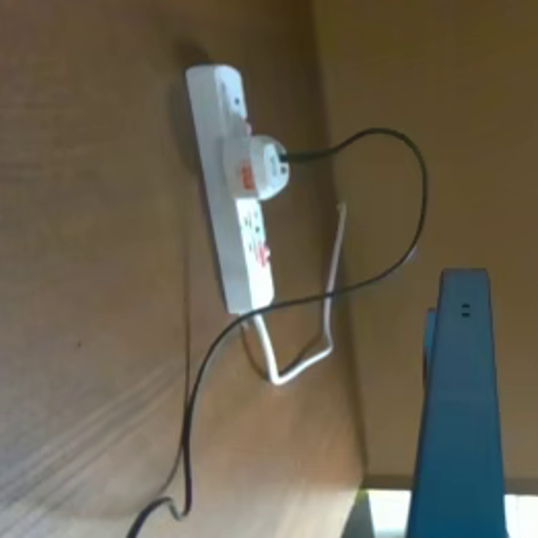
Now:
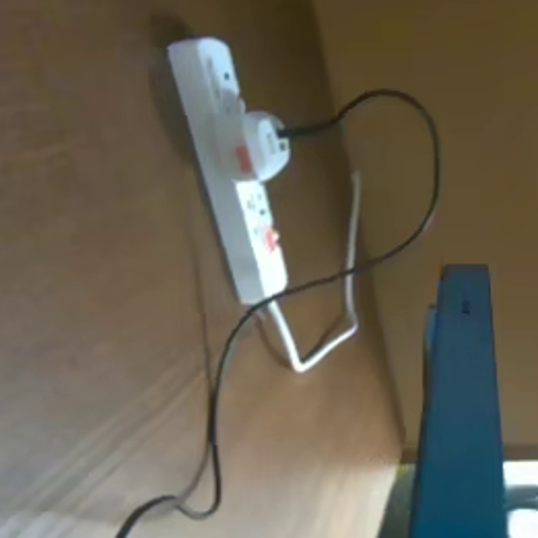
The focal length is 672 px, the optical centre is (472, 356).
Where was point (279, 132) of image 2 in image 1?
[281, 157]
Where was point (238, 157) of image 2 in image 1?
[241, 176]
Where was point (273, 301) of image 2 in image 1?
[258, 314]
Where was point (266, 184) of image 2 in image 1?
[263, 203]
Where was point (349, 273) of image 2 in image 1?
[328, 296]
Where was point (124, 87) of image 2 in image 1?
[146, 102]
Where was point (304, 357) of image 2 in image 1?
[281, 371]
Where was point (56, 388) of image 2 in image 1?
[61, 369]
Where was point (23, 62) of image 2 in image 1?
[64, 71]
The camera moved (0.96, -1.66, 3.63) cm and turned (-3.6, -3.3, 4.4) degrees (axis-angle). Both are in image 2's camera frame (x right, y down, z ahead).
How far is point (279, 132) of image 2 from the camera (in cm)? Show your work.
In image 1: (281, 157)
Lens distortion: small
Without the rotation = (281, 157) rotated by (3.6, 3.3, -4.4) degrees = (303, 128)
Disparity in x = 303 - 279 = 24 px
Pixels from centre = 303 - 472 = -169 px
Depth = (focal length × move right - pixels from centre × move ahead) / disparity = (672 × 0.96 - (-169) × 3.63) / 24 = (645.12 - (-613.47)) / 24 = 1258.59 / 24 = 52.4 cm
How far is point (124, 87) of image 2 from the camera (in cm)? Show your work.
In image 1: (146, 102)
Lens distortion: small
Without the rotation = (146, 102) rotated by (3.6, 3.3, -4.4) degrees = (165, 85)
Disparity in x = 165 - 124 = 41 px
Pixels from centre = 165 - 472 = -307 px
Depth = (focal length × move right - pixels from centre × move ahead) / disparity = (672 × 0.96 - (-307) × 3.63) / 41 = (645.12 - (-1114.41)) / 41 = 1759.53 / 41 = 42.9 cm
